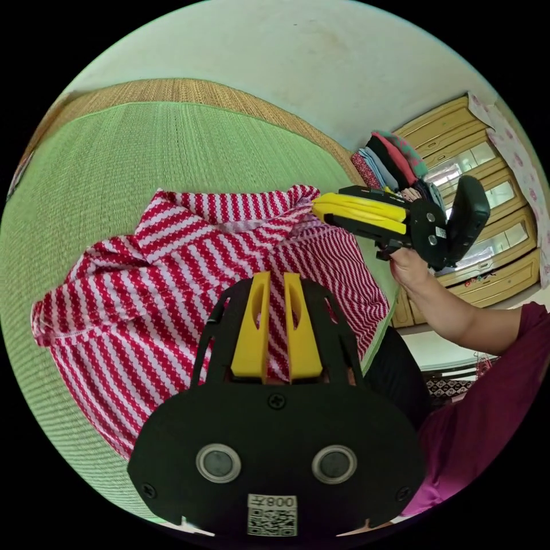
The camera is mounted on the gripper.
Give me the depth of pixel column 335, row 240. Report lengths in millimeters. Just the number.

383

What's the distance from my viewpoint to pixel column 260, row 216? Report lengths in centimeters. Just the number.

27.2

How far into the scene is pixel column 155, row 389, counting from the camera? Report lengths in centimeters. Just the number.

12.1

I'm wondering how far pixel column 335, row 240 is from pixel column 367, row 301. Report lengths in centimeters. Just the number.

18.7

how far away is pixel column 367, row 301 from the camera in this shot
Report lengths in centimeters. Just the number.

39.9

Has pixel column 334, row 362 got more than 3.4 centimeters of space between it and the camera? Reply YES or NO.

YES

